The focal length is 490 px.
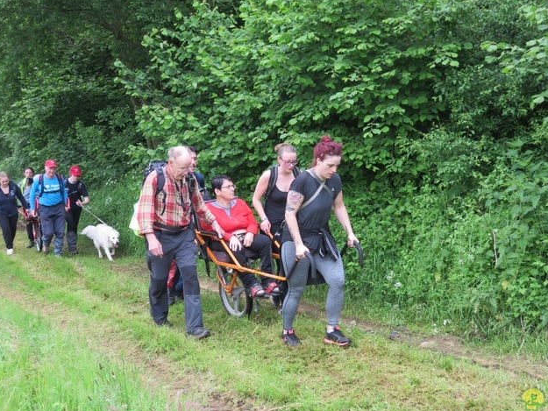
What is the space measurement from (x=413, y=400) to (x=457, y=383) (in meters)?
0.48

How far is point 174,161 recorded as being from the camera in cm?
527

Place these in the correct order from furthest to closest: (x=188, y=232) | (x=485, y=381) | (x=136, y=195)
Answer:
(x=136, y=195), (x=188, y=232), (x=485, y=381)

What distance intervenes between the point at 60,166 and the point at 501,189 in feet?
44.5

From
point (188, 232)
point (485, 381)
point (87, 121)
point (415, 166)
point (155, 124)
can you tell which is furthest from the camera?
point (87, 121)

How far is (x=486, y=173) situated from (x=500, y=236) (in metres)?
1.28

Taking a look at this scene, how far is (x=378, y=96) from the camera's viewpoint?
21.7 feet

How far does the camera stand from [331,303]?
16.0 feet

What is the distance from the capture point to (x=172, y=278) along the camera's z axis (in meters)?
6.93

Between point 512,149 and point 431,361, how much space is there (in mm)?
3039

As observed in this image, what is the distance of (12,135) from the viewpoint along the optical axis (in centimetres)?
1906

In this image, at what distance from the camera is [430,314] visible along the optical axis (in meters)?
5.59

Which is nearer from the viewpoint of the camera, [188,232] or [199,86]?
[188,232]

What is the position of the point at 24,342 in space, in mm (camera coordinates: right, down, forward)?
(-2201, 1209, 4345)

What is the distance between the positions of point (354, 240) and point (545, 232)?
2049mm

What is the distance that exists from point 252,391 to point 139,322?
88.1 inches

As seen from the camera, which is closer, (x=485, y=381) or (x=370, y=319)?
(x=485, y=381)

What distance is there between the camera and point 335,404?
3728 millimetres

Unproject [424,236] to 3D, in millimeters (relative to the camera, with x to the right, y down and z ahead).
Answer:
(1882, 383, 6120)

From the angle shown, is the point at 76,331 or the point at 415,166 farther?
the point at 415,166

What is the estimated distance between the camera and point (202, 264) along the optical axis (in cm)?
883

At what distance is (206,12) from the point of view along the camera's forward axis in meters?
8.93

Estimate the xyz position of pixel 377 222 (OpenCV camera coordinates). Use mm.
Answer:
(1438, 232, 6820)
